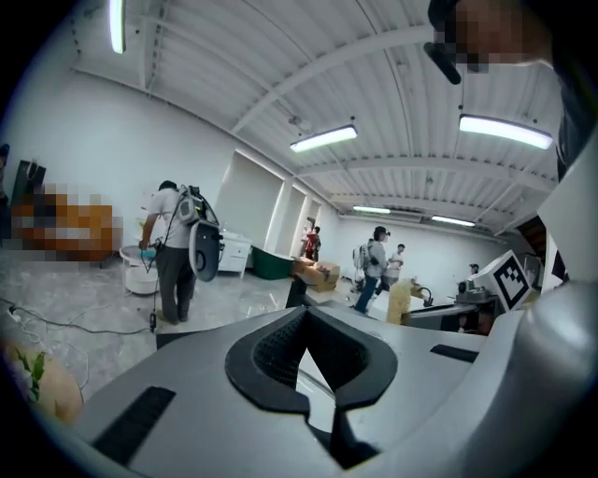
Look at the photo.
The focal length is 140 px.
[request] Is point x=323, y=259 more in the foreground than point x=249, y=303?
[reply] Nope.
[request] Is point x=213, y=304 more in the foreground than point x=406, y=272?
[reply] Yep.
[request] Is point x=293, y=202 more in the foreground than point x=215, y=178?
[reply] Nope.
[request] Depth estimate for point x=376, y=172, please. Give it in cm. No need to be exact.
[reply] Roughly 272 centimetres.
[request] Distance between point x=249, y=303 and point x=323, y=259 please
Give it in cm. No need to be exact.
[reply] Roughly 364 centimetres.
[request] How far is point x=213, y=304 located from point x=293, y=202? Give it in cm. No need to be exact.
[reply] Roughly 329 centimetres.
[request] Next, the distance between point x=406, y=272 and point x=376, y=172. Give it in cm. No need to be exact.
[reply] Roughly 333 centimetres.
